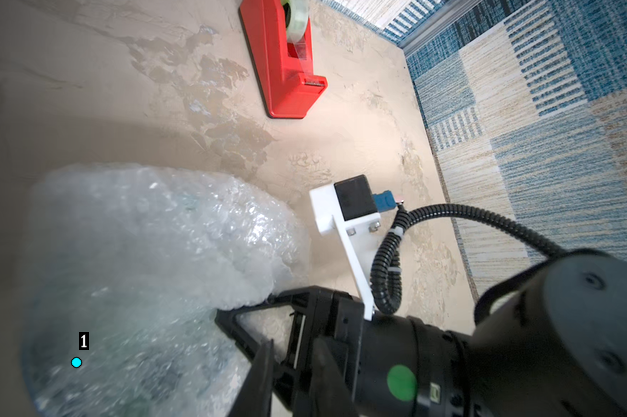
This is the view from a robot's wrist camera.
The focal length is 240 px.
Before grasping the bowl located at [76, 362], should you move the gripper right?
No.

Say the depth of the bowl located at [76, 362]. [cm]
12.8

